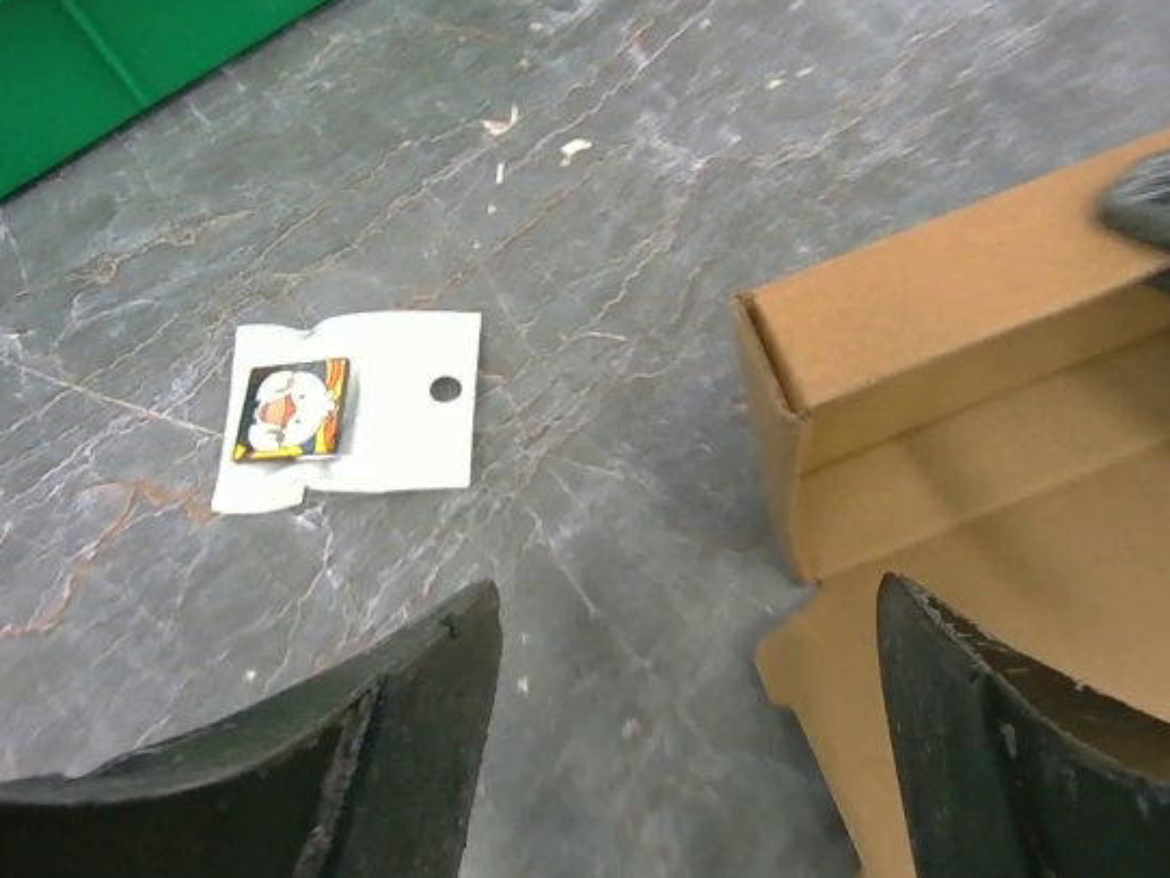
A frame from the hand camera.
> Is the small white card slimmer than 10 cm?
Yes.
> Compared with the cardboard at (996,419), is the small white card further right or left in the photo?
Left.
